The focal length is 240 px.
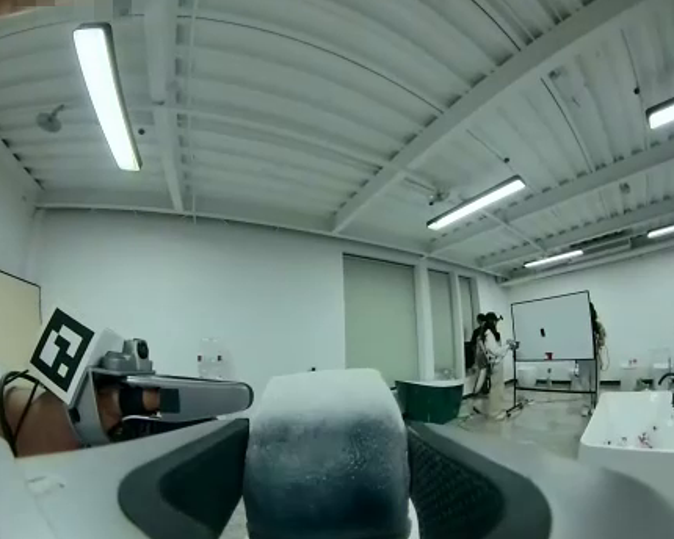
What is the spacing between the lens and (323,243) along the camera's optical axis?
3.526 m

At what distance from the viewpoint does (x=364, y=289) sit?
379.7 centimetres

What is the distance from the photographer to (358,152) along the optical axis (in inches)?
81.79

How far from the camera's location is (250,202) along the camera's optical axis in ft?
9.553

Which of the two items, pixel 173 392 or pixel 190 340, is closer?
pixel 173 392

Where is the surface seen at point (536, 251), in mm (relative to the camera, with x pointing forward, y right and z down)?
(3881, 3880, -480)

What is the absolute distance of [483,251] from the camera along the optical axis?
14.896 feet

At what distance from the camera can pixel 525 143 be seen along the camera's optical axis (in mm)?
1863

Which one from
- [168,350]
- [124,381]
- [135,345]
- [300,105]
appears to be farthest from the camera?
[168,350]

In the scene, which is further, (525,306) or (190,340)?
(525,306)

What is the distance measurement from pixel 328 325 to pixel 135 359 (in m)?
3.112

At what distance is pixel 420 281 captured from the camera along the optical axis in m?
4.279

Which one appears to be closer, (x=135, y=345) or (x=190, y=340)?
(x=135, y=345)

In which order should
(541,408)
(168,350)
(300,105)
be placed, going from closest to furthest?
1. (300,105)
2. (168,350)
3. (541,408)

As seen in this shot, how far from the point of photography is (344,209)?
3.100 m

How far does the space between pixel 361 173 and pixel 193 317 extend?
8.112 ft

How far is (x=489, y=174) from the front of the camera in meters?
2.387

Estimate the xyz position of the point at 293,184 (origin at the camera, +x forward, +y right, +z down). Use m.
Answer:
(2.650, -0.482, -0.978)

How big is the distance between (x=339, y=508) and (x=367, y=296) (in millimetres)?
3781

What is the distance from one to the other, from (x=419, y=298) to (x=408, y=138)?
2911 mm

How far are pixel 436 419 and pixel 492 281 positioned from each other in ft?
13.353

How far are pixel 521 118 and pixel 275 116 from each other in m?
2.055

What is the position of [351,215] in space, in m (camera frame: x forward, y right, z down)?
(2.952, 0.184, -0.675)
